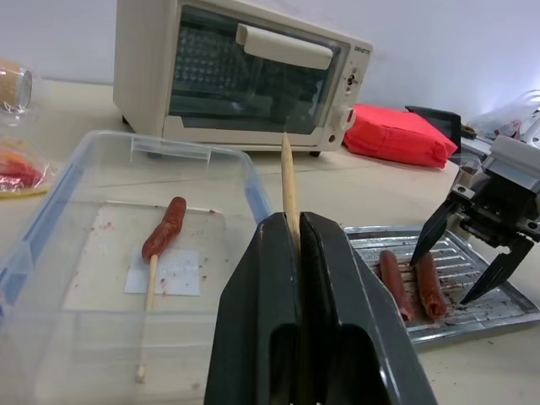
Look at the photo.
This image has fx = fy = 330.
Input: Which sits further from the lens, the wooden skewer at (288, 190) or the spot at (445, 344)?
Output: spot at (445, 344)
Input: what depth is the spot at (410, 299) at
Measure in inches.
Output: 12
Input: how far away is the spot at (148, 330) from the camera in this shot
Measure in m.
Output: 0.20
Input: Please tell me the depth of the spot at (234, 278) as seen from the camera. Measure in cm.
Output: 7
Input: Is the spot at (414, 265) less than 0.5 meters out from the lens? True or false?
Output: True
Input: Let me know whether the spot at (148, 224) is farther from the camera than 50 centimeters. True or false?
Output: False
